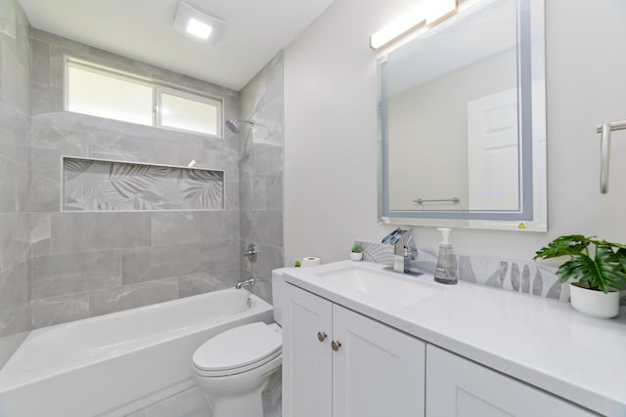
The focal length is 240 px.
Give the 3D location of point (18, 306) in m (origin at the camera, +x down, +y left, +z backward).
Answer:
(0.62, 1.88, -1.54)

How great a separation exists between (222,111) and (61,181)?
4.97 feet

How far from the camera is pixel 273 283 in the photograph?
1.76 m

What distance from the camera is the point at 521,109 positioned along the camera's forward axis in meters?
0.83

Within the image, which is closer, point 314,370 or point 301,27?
point 314,370

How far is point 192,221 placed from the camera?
2436 millimetres

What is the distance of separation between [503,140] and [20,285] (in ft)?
9.11

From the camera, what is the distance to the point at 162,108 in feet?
7.72

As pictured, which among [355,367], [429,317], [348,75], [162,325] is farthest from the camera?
[162,325]

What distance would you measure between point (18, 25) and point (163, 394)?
254cm

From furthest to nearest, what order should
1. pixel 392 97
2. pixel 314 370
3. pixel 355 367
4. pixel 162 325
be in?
pixel 162 325 > pixel 392 97 > pixel 314 370 > pixel 355 367

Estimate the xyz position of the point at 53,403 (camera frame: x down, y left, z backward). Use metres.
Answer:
(1.03, 1.37, -1.28)

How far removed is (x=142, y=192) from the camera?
2.23 metres

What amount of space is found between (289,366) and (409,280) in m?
0.62

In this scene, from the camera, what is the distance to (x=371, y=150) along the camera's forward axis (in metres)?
1.32

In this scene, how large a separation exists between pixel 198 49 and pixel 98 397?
2.53 meters

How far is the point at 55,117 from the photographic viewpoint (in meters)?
1.85

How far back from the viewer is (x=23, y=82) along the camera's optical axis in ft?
5.28

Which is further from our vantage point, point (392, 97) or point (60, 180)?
point (60, 180)

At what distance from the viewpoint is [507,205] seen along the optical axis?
86 cm

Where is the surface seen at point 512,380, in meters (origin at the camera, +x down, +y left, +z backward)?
(0.31, -0.36, -0.44)

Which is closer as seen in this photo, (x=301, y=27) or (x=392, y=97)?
(x=392, y=97)

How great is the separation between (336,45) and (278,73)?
731 mm
